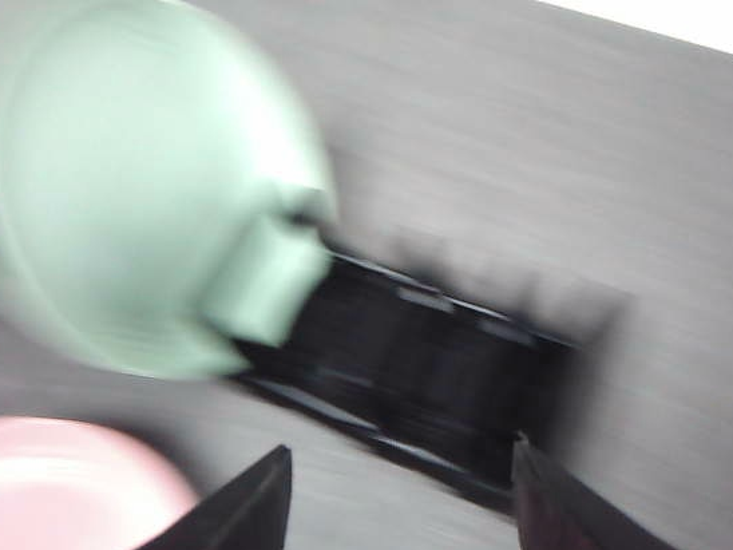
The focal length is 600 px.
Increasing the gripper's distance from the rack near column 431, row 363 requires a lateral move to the left.
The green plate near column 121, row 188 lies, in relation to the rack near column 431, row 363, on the left side of it in the image.
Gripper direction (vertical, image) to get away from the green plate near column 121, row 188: down.
